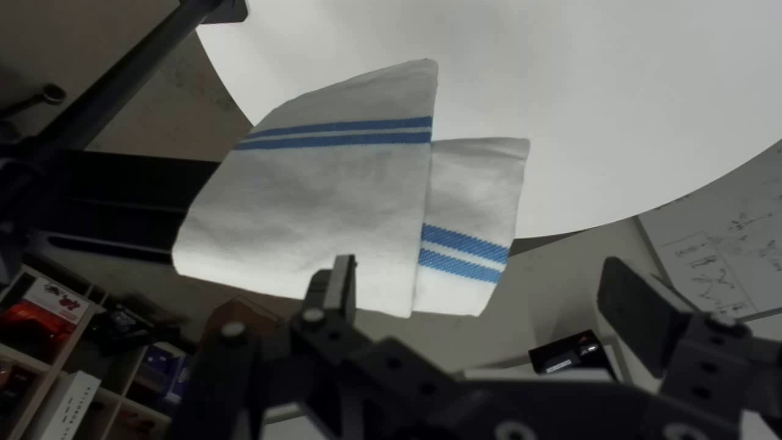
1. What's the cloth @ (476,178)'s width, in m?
0.051
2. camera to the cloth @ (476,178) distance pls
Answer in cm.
26.2
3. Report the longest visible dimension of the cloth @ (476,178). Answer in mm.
108
